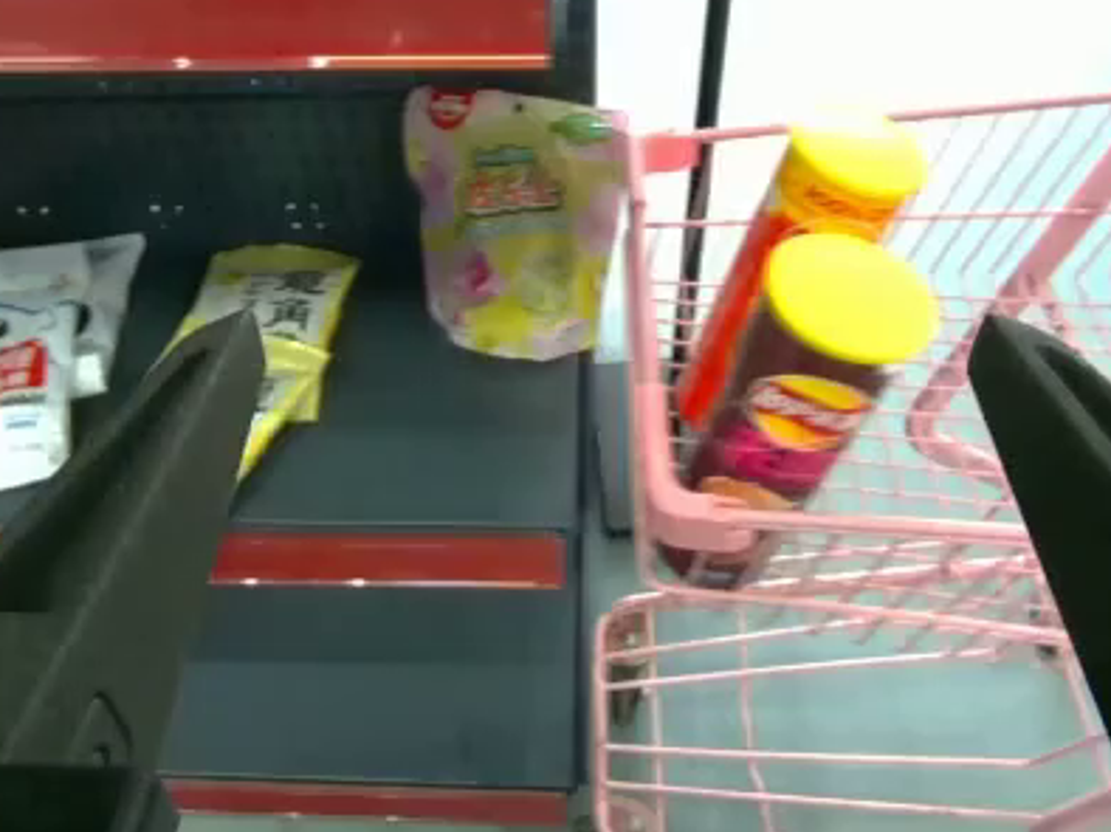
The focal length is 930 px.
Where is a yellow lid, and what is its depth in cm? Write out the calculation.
Location: (847, 294)
Edges: (765, 298), (931, 298)
Span in the image = 931 - 765 = 166 px
Physical span ≈ 6.7 cm
Distance from the camera = focal length * physical span / span in the image = 930 * 6.7 / 166 = 37.5 cm
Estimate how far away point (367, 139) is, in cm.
75.3
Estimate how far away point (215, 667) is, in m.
1.012
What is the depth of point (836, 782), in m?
1.044
